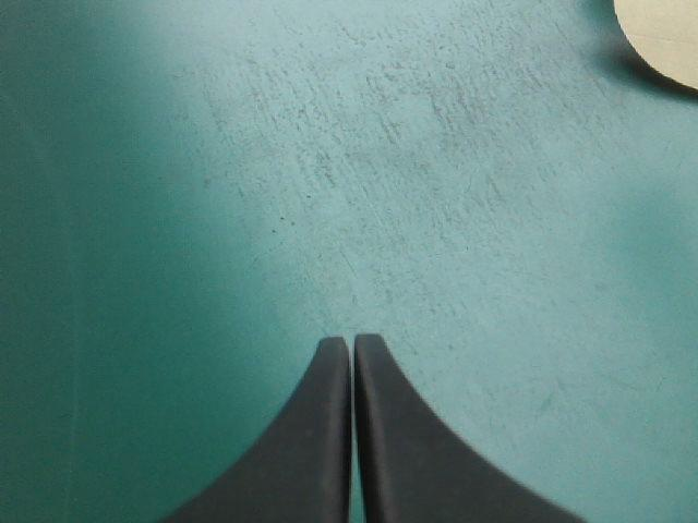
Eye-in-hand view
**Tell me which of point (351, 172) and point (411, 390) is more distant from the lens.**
point (351, 172)

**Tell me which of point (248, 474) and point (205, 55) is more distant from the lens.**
point (205, 55)

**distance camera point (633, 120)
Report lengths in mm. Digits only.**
475

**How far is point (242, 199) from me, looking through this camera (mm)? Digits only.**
462

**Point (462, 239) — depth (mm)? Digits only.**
433

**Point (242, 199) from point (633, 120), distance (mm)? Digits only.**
346

